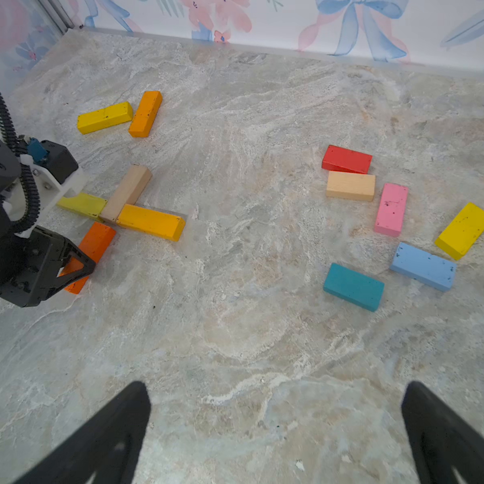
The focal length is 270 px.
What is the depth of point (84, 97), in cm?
50.7
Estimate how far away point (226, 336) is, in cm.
30.4
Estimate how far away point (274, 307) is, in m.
0.311
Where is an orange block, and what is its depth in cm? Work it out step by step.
Position in the image: (146, 113)
Opposite edges: (136, 137), (156, 90)
Size in pixels = sqrt((156 - 136)^2 + (137 - 90)^2) = 51 px
Real size: about 9.0 cm
Depth = focal length * real size / size in pixels = 270 * 9.0 / 51 = 47.6 cm
